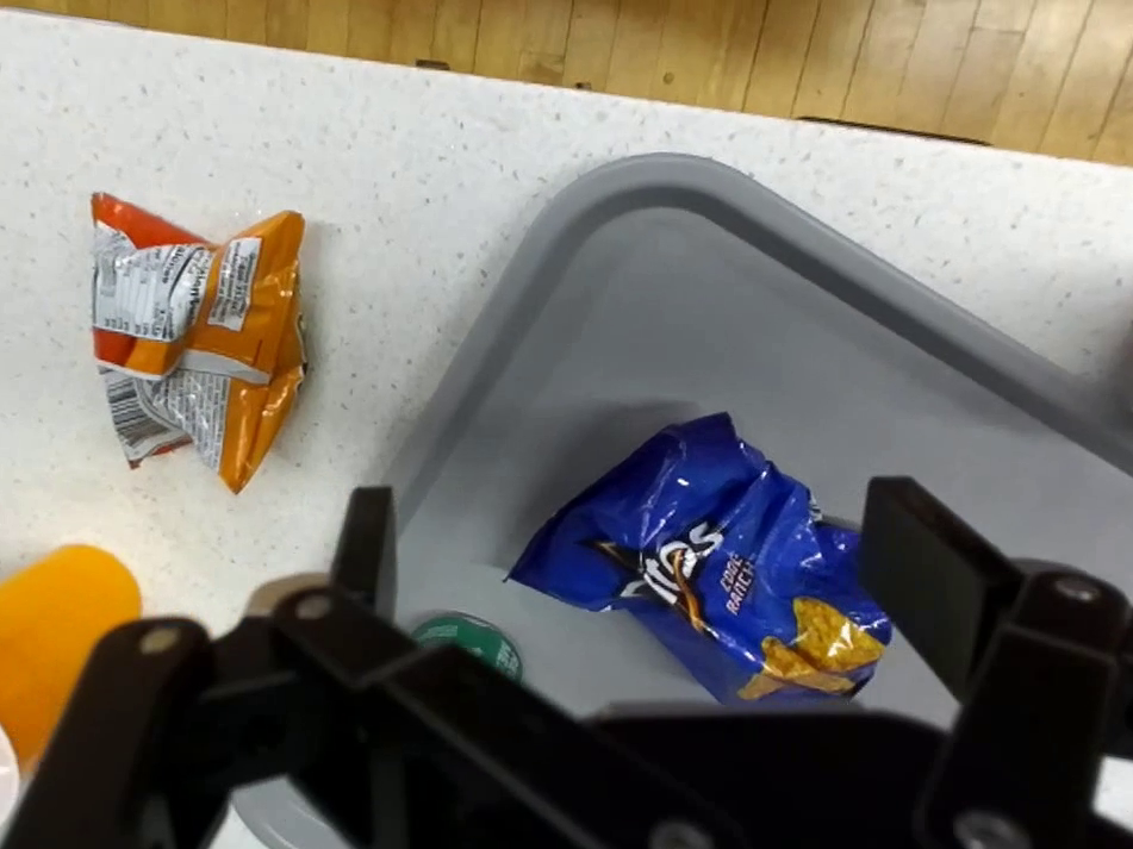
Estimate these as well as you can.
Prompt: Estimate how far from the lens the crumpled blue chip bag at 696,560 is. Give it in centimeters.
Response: 33cm

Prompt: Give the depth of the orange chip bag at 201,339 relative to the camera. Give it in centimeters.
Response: 34cm

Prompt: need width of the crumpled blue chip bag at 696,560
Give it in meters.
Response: 0.12m

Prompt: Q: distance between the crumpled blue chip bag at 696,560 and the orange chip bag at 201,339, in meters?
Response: 0.21m

